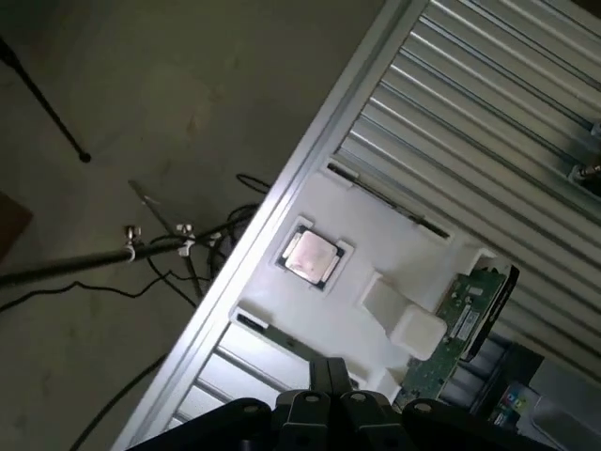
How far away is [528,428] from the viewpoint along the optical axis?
0.32 metres

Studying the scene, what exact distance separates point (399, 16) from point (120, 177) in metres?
1.10

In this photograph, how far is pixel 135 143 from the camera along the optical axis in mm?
1236

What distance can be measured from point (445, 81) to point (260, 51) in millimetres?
1009

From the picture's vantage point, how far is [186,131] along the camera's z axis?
123.5 cm

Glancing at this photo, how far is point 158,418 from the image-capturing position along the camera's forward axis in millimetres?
377

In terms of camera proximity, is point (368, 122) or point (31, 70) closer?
point (368, 122)

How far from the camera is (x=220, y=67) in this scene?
1241 mm

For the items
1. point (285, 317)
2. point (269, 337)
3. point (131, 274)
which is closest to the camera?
point (269, 337)

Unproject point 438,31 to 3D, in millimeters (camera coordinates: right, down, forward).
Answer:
(145, -207, 383)

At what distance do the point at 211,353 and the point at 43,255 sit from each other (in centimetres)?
114.5

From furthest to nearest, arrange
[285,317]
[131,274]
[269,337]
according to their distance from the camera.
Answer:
1. [131,274]
2. [285,317]
3. [269,337]

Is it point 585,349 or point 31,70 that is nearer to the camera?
point 585,349

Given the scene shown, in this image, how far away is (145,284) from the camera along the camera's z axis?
4.000 feet

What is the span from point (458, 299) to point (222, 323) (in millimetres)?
232

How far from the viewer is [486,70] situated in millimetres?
382

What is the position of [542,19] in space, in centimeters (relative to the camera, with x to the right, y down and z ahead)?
(25.4, -22.0, 38.3)

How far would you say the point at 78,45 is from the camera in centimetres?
123.8

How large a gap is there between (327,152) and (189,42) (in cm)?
110.6

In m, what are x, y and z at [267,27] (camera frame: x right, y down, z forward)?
(-0.110, -0.684, 1.242)

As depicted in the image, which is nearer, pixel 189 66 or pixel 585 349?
pixel 585 349

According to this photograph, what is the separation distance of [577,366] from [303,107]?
3.423ft

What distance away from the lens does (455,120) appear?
1.250ft
